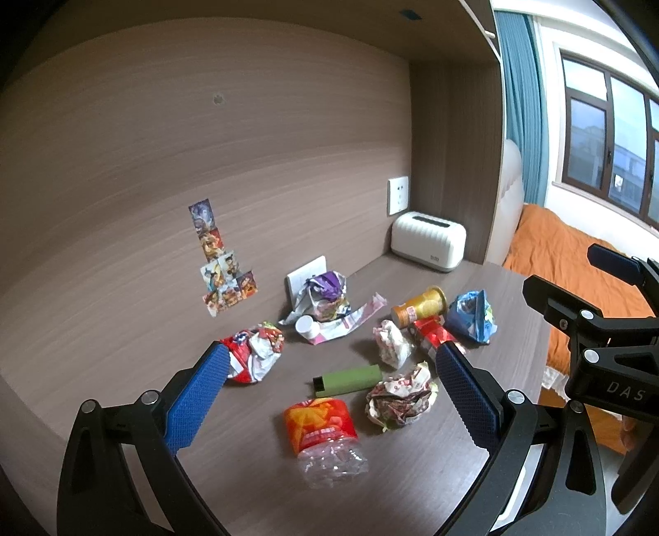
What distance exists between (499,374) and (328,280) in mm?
328

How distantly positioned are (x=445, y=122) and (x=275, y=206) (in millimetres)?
419

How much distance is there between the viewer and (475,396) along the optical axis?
70 millimetres

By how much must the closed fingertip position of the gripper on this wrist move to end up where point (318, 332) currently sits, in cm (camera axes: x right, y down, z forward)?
(-1.7, 5.2, 25.7)

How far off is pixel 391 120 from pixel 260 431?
588 millimetres

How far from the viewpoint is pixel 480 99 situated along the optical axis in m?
0.349

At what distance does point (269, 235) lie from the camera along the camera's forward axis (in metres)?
0.335

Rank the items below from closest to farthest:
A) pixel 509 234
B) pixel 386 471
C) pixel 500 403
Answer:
1. pixel 500 403
2. pixel 386 471
3. pixel 509 234

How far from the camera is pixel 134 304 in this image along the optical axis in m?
0.224

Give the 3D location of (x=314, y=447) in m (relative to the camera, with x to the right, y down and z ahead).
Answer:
(-0.015, 0.173, 0.214)

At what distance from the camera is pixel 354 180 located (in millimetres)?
417

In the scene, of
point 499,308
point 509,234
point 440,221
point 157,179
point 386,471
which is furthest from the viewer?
point 509,234

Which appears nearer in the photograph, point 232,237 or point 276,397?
point 232,237

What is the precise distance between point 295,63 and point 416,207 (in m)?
0.447

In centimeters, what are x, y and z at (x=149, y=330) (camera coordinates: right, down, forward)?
(-21.9, 6.5, 24.6)

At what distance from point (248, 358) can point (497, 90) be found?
2.127 ft

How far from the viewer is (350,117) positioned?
0.355m

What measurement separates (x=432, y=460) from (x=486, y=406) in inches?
10.73

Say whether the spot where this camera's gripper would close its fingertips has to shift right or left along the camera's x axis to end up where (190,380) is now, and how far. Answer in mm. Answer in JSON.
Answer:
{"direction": "left", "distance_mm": 49}

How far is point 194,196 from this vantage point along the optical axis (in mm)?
239

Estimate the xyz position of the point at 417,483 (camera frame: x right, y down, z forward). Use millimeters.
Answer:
(108, 251, 215)

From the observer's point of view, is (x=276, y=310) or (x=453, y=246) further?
(x=453, y=246)

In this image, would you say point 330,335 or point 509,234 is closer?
point 330,335

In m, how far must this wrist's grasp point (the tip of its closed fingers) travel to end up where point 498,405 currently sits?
0.090

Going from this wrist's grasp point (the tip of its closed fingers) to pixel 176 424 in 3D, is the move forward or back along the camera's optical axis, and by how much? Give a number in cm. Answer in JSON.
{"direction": "back", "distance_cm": 7.1}

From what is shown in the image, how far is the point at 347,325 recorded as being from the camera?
1.343ft

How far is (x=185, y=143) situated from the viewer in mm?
208
